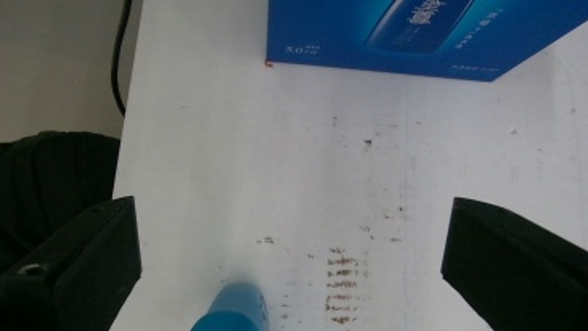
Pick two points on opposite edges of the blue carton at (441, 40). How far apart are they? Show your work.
Physical size ≈ 24.4 cm
Endpoints: (269, 40), (553, 40)
Apparent size = 553 − 269 = 284 px
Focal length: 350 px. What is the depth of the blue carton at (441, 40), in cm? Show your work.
Depth = focal length × physical size / apparent size = 350 × 24.4 / 284 = 30.1 cm
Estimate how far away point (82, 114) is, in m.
1.067
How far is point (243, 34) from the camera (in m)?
0.380
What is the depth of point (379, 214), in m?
0.351
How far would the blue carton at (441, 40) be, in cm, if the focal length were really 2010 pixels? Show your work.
Depth = focal length × physical size / apparent size = 2010 × 24.4 / 284 = 172.7 cm
